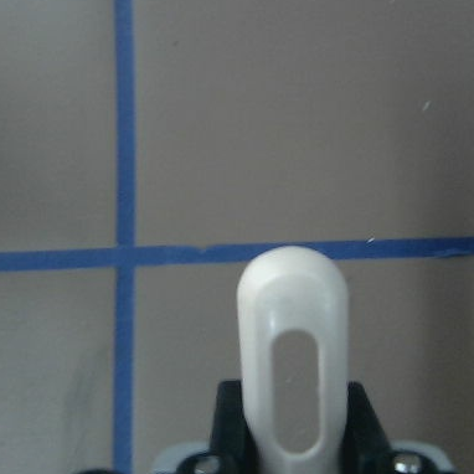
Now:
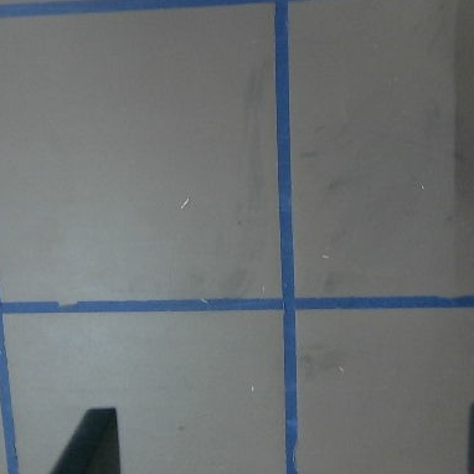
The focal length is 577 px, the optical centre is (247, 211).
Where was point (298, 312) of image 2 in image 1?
out of view
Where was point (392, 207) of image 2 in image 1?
out of view
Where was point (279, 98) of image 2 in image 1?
[125, 405]
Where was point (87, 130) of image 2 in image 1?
out of view
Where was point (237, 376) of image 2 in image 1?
out of view
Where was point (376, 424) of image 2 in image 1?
out of view
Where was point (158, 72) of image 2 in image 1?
out of view
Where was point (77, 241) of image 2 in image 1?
out of view
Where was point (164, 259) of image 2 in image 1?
out of view
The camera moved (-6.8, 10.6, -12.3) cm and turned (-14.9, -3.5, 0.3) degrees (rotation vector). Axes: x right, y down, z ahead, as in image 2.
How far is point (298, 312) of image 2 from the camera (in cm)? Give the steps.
Match in image 1: out of view, so can't triangulate
Depth by eye: about 46.5 cm
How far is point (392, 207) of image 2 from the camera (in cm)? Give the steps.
Match in image 1: out of view, so can't triangulate
Depth by eye: about 44.5 cm
